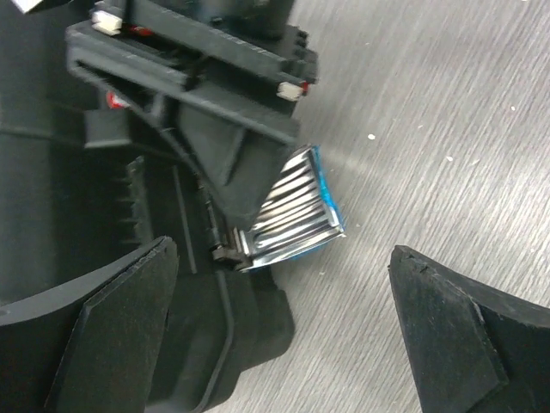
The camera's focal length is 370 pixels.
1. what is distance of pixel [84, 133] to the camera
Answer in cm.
The camera is 19.9 cm from pixel [84, 133].
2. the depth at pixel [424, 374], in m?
The depth is 0.109 m.
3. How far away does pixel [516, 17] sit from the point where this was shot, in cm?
About 24.5 cm from the camera.
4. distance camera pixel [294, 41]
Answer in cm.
Close to 18.7 cm.
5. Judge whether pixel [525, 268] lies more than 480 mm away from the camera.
No.
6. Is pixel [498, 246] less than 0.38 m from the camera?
Yes.
